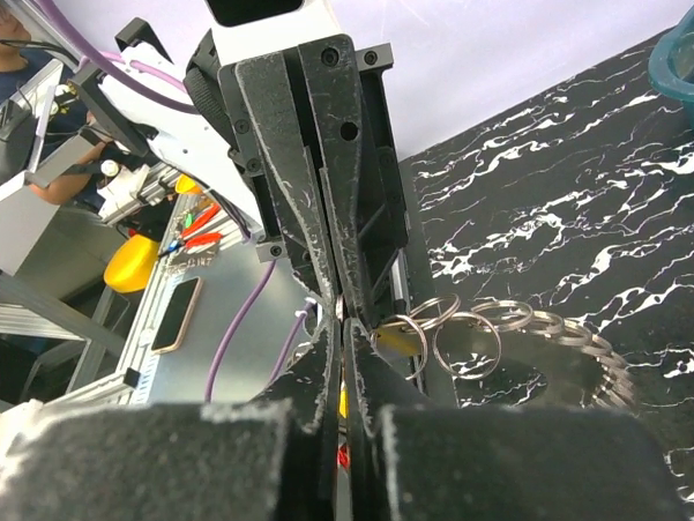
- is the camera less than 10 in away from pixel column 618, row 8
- no
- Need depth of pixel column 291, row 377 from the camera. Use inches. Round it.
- In this image, the depth of pixel column 291, row 377 is roughly 4 in.
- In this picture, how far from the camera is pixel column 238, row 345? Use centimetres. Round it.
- The distance from the camera to pixel column 238, row 345 is 68 cm.
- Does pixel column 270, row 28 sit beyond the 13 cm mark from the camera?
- yes
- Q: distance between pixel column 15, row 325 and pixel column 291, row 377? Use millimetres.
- Between pixel column 15, row 325 and pixel column 291, row 377, the distance is 2615 mm.
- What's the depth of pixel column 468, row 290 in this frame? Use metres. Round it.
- From the lens, pixel column 468, row 290 is about 0.52 m away.
